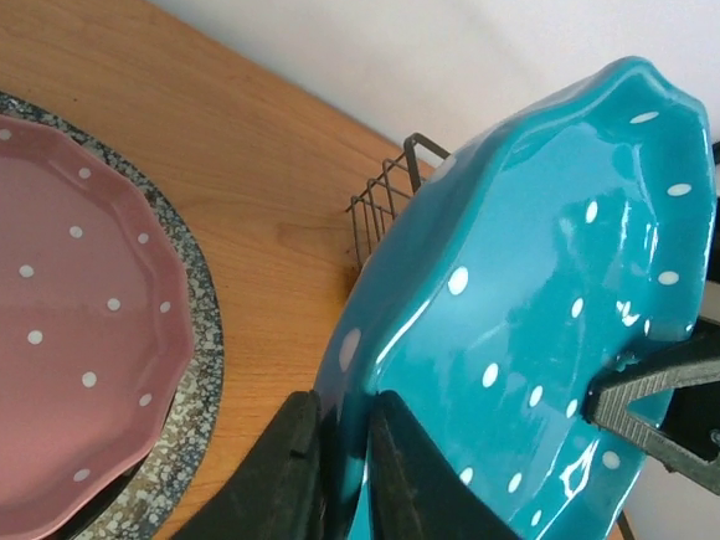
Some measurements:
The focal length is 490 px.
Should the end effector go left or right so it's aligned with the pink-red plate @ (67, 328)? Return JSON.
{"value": "left"}
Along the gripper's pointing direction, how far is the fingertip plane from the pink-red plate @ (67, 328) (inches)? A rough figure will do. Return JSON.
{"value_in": 5}
